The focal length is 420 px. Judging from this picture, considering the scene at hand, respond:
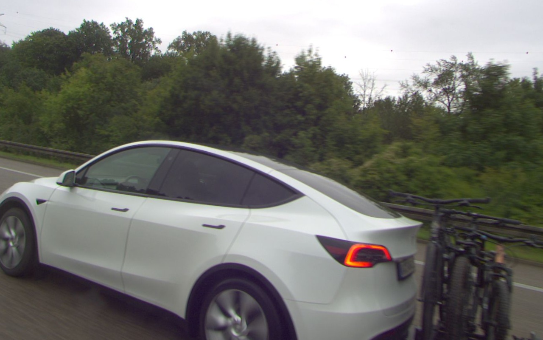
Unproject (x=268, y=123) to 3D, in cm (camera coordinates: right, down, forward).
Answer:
(-16, -208, 1974)

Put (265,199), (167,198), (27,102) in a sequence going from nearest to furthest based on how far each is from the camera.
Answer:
(265,199) → (167,198) → (27,102)

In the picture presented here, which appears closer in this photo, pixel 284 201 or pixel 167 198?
pixel 284 201

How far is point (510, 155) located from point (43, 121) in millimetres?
25996

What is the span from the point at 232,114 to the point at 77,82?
48.1 feet

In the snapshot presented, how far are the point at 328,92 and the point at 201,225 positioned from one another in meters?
18.3

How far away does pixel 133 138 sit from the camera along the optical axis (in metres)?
23.2

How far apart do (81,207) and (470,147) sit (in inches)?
683

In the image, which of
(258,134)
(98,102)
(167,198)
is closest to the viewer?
(167,198)

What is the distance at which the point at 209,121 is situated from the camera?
20.5m

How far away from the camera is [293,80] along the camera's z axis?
20.9 meters

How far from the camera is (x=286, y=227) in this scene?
289 centimetres

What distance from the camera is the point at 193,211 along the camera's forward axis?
3.32 metres

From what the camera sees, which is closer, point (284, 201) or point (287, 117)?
point (284, 201)

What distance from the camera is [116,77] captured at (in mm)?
26500

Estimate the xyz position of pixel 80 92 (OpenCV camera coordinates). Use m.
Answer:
(-11.75, -4.54, 25.47)

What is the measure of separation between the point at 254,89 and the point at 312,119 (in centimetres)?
331

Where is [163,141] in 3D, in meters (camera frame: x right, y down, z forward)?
(-5.45, -1.37, 20.95)

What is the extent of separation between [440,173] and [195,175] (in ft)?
47.7

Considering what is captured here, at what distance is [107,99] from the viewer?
2609cm

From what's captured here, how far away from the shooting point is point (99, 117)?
2707cm

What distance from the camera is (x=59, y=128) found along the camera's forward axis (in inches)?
1045

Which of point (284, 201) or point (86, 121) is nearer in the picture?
point (284, 201)
